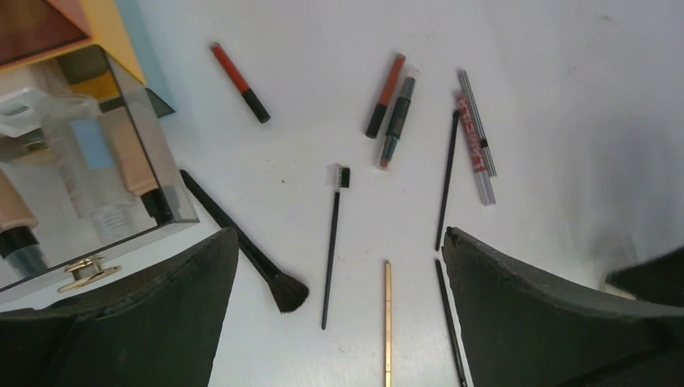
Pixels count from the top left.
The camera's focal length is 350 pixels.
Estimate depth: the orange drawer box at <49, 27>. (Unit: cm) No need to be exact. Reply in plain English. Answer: The z-distance from the camera to the orange drawer box at <49, 27> is 22cm.
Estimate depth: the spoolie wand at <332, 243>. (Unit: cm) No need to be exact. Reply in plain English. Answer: The z-distance from the camera to the spoolie wand at <332, 243> is 38cm.
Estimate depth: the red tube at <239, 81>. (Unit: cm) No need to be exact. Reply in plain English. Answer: The z-distance from the camera to the red tube at <239, 81> is 38cm.
